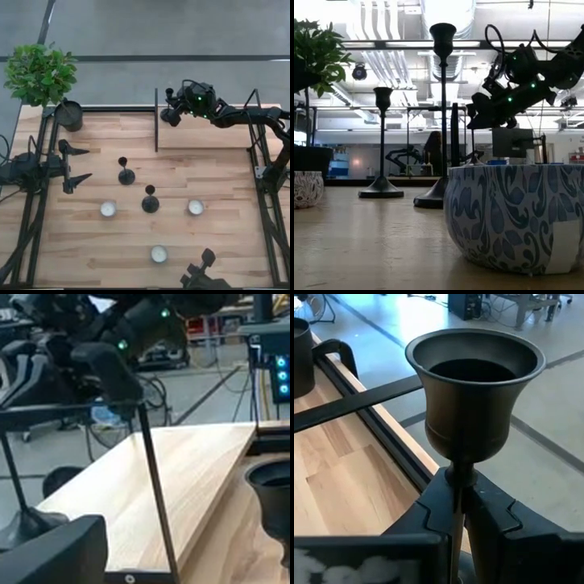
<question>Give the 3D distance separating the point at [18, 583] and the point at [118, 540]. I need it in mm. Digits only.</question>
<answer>486</answer>
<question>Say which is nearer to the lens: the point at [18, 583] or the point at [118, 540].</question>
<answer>point at [18, 583]</answer>
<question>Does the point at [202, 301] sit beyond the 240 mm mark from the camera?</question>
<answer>yep</answer>
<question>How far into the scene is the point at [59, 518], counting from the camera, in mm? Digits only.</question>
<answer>603</answer>
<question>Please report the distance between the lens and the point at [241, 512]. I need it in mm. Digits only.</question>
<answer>657</answer>
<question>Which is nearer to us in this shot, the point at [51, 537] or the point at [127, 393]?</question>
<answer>point at [51, 537]</answer>
